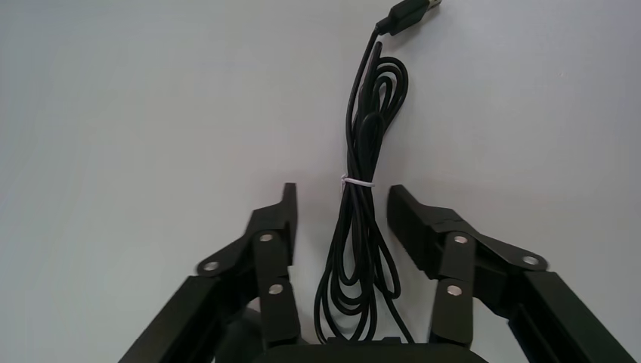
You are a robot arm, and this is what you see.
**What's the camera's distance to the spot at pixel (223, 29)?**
About 18.6 cm.

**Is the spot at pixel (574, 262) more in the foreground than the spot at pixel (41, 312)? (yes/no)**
Yes.

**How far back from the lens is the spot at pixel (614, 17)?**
About 14.4 cm.

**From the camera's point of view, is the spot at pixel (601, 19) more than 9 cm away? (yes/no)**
Yes.

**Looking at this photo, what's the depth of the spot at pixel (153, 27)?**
About 19.6 cm.

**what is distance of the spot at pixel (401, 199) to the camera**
About 14.3 cm.

